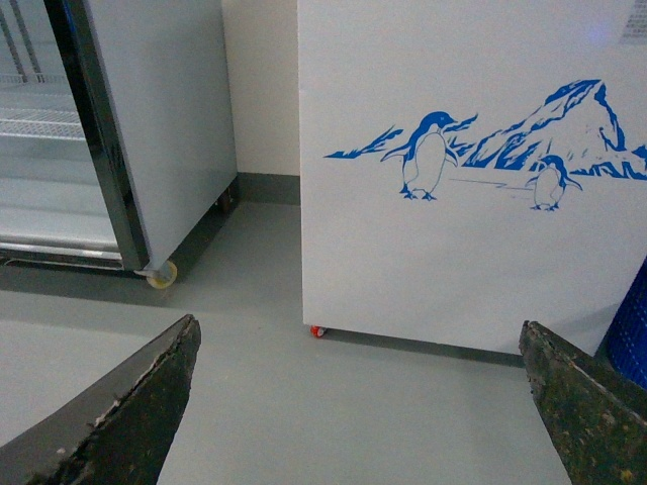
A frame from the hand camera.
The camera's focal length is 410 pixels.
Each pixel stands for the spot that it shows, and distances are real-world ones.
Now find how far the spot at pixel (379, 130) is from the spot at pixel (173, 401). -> About 18.7 inches.
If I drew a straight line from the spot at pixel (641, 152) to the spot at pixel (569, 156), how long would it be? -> About 2.9 inches, straight-line.
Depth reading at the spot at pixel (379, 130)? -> Estimated at 20.2 inches.
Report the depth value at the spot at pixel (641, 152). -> It's about 18.2 inches away.
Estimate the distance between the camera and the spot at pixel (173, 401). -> The spot at pixel (173, 401) sits about 3.4 inches away.
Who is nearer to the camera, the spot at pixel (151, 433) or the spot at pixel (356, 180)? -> Looks like the spot at pixel (151, 433).
